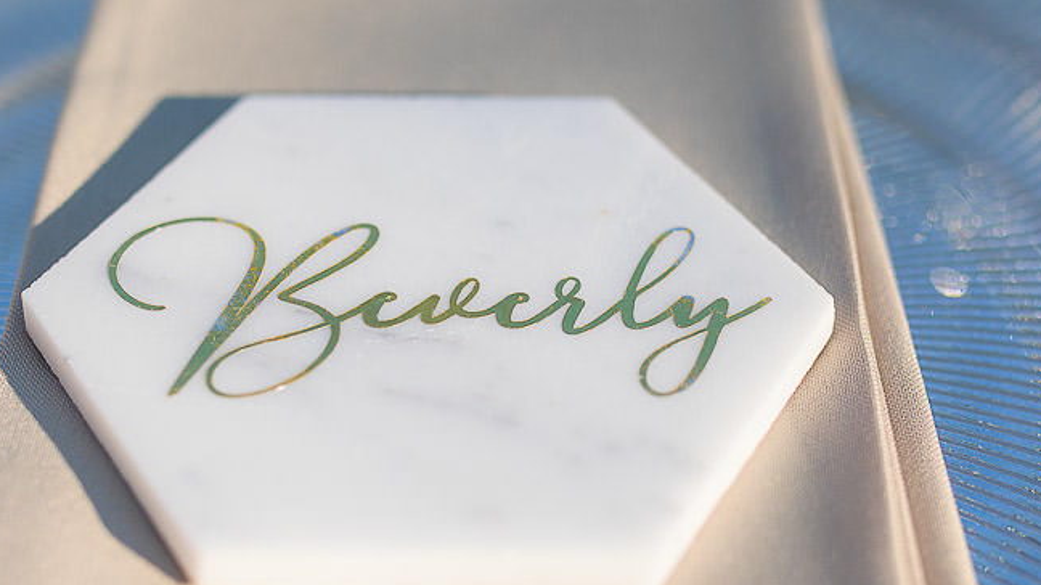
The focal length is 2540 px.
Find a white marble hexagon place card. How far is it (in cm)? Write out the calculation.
Pixel: (428, 349)
Opposite edges: (37, 343), (818, 349)
Apparent size = √((818 − 37)² + (349 − 343)²) = 781 px
True size ≈ 9.6 cm
Depth = focal length × true size / apparent size = 2540 × 9.6 / 781 = 31.2 cm
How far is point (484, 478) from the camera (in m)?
0.294
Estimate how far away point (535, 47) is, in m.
0.377
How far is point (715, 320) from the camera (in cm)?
31.6
